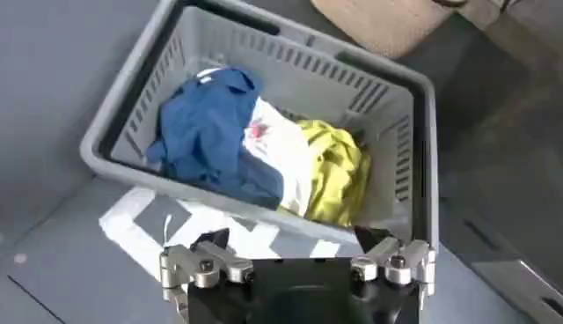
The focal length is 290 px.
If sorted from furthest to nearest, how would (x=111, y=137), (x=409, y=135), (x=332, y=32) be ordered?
1. (x=332, y=32)
2. (x=409, y=135)
3. (x=111, y=137)

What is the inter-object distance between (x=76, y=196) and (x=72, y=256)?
0.311ft

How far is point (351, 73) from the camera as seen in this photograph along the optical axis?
476 mm

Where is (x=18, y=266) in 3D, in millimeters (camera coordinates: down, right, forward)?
(145, -381, 418)

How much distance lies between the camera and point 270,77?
514 millimetres

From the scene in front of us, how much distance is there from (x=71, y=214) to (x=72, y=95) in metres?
0.22

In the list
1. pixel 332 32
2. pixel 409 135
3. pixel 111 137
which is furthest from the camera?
pixel 332 32

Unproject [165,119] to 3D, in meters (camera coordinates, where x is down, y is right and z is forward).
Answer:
(-0.065, -0.162, 0.403)

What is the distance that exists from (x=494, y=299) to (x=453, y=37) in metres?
0.76

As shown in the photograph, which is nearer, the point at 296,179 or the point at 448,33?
the point at 296,179

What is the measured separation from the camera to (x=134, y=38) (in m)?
0.61

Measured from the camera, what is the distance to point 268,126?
0.52 meters

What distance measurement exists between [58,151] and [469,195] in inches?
28.43

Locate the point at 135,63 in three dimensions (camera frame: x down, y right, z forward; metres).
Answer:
(-0.123, -0.177, 0.349)

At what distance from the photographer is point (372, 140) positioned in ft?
1.83

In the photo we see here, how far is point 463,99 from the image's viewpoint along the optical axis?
808mm

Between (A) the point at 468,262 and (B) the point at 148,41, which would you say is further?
(A) the point at 468,262

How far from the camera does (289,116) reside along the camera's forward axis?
58.7cm

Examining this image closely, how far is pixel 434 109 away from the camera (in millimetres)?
452

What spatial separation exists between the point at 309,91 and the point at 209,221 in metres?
0.29

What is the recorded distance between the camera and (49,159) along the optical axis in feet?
1.57

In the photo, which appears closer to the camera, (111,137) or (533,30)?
(111,137)

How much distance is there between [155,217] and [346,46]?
16.41 inches
